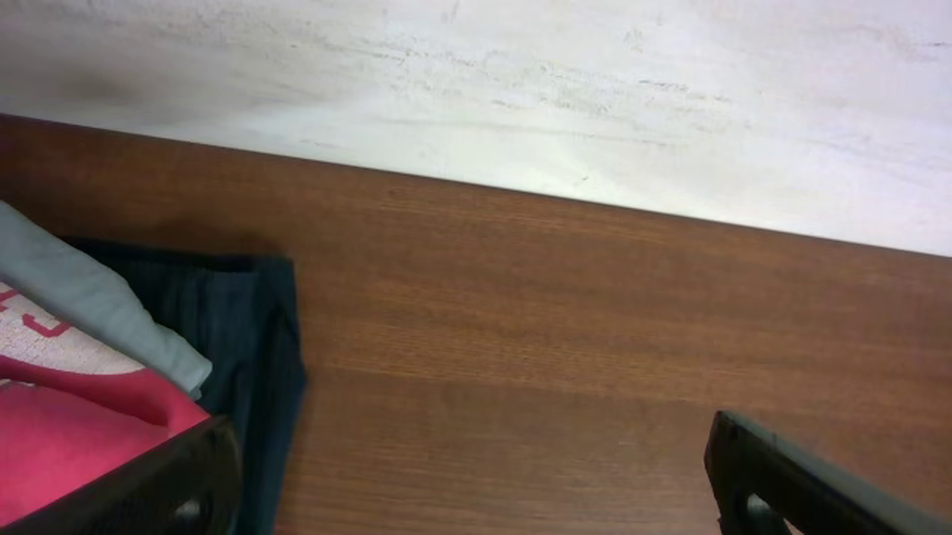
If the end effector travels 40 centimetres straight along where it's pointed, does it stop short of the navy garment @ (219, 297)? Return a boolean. False
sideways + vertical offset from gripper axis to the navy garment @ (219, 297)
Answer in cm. Left 15.2 centimetres / down 6.8 centimetres.
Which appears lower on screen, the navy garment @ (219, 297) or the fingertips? The fingertips.
